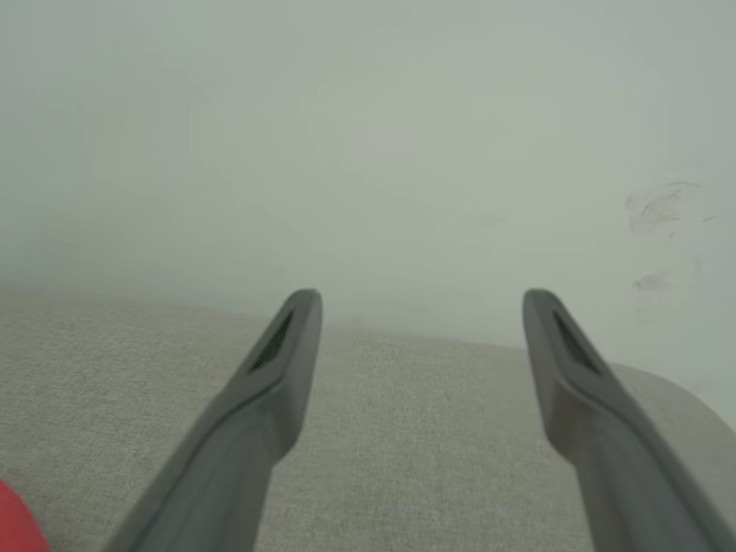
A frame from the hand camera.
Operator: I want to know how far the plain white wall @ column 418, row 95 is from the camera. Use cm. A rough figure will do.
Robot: 52 centimeters
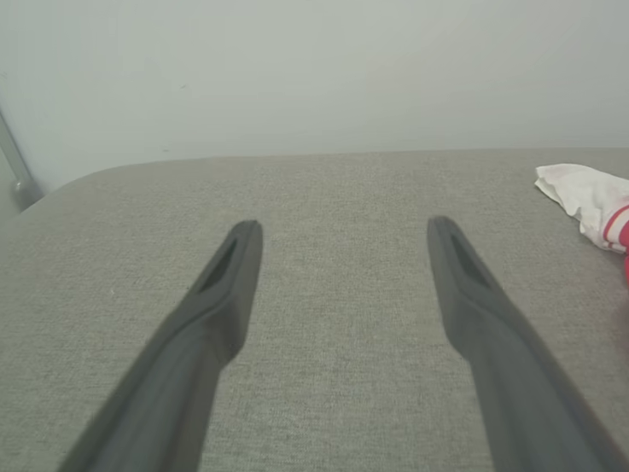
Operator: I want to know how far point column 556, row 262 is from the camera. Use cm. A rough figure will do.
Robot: 28 centimeters
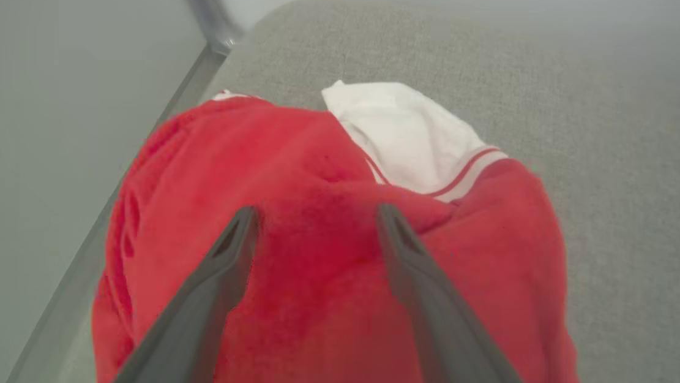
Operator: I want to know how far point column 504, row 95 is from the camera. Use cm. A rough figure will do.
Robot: 22 centimeters
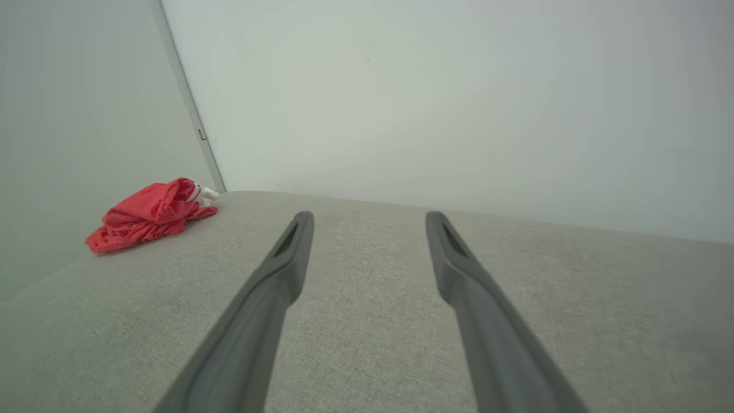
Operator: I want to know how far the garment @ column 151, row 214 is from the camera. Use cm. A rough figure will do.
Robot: 44 centimeters
